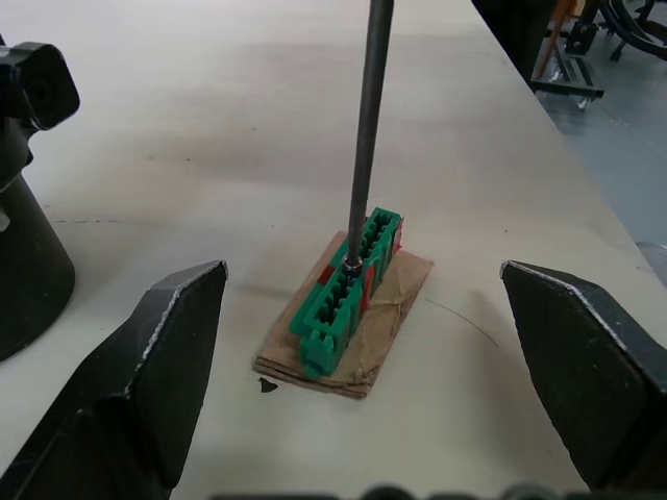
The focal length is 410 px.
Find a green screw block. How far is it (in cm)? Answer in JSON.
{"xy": [325, 322], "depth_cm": 9.1}
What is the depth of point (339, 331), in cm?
8.7
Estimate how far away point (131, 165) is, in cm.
15.4
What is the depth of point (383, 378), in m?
0.10
